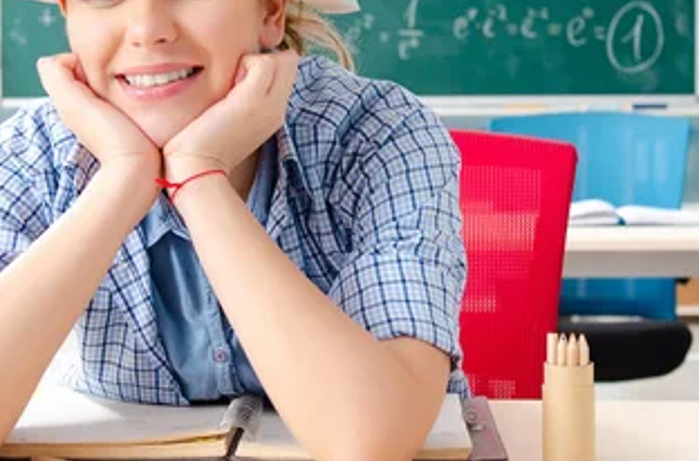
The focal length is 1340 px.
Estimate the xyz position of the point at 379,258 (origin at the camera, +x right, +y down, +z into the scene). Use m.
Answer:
(0.03, 0.03, 1.21)

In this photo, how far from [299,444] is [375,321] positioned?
14cm

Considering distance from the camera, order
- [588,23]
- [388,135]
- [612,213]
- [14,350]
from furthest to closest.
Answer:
1. [588,23]
2. [612,213]
3. [388,135]
4. [14,350]

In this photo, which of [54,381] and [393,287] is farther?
[54,381]

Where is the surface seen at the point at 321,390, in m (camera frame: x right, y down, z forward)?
(-0.02, 0.13, 1.06)

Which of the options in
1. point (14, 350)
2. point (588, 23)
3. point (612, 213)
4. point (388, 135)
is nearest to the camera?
point (14, 350)

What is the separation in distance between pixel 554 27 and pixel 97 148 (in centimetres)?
334

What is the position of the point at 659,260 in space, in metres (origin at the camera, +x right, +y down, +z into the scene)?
(0.63, 0.06, 2.73)

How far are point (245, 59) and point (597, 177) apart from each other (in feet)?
6.82

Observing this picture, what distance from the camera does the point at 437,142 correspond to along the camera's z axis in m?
1.33

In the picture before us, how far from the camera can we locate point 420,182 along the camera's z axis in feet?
4.20

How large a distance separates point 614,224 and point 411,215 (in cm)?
166

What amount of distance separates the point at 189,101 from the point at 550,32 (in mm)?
3296

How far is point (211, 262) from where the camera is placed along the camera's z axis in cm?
114

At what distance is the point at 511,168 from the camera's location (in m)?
1.77

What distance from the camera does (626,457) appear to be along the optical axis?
110 centimetres

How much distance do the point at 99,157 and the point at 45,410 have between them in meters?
0.24

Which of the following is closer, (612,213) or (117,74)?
(117,74)

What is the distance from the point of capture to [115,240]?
117 cm

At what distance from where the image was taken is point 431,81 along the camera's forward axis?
439 cm

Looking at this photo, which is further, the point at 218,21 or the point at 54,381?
the point at 54,381

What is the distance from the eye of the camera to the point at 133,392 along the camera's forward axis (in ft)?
4.28

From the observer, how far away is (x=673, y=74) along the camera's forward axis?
4.32m
